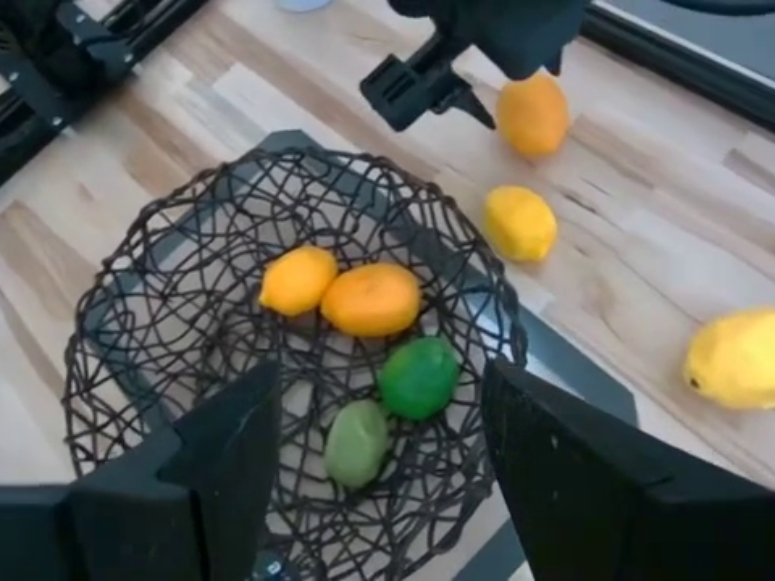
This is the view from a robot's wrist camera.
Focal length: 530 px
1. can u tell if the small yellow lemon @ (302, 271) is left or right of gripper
left
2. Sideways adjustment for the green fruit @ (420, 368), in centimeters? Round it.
right: 5 centimeters
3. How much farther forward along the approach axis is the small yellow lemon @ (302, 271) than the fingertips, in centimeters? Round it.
30 centimeters
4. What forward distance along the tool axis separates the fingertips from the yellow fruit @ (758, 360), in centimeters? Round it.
20 centimeters
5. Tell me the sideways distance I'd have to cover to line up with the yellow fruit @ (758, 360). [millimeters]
right: 259 millimeters
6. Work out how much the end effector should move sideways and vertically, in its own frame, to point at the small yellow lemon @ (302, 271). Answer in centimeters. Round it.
left: 3 centimeters, then down: 7 centimeters
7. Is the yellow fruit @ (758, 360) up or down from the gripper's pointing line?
down
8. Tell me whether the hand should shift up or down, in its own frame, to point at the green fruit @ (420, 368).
down
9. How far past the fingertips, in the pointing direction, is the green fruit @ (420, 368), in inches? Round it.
9 inches
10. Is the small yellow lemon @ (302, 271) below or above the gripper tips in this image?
above
